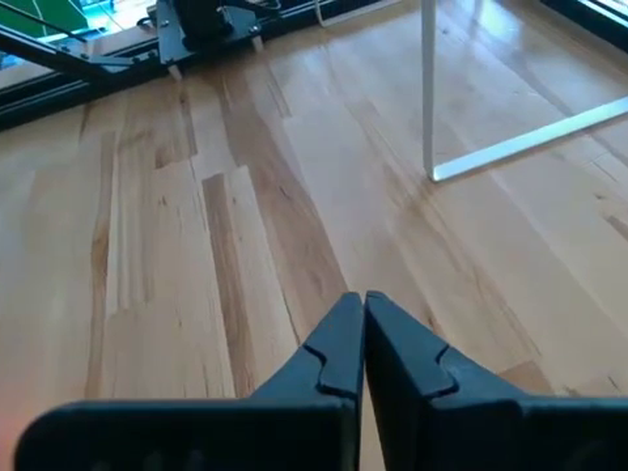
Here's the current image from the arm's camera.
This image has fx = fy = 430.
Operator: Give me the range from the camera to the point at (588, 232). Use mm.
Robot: around 274 mm
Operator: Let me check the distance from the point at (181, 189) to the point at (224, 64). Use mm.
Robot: around 208 mm
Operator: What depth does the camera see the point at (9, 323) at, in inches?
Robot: around 13.1 in
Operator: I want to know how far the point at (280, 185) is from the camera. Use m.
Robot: around 0.365 m
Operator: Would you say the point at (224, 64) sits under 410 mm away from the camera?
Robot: no
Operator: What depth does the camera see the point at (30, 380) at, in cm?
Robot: around 29.8 cm
